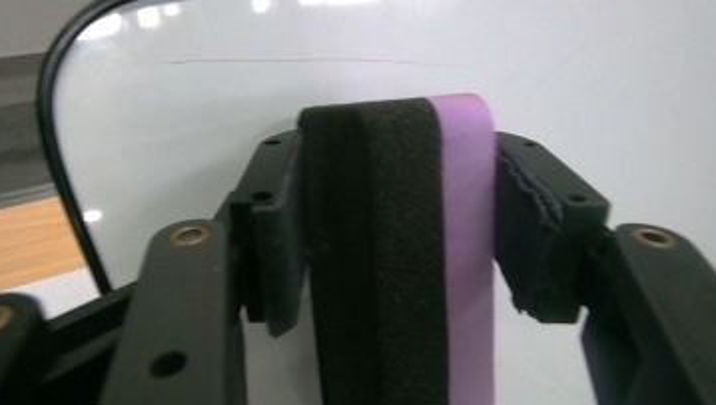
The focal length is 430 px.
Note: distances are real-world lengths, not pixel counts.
**Question:** For the log: distance between pixel (x=531, y=120) and pixel (x=619, y=134)?
**Answer:** Roughly 4.9 cm

**Question:** Hey, which is nearer the camera, pixel (x=212, y=122) or pixel (x=531, y=120)?
**Answer:** Pixel (x=212, y=122)

**Question:** Of pixel (x=409, y=0) and pixel (x=619, y=134), which has the smaller depth?
**Answer:** Pixel (x=409, y=0)

**Question:** how far pixel (x=667, y=62) from pixel (x=212, y=122)
**Answer:** Roughly 18.5 cm

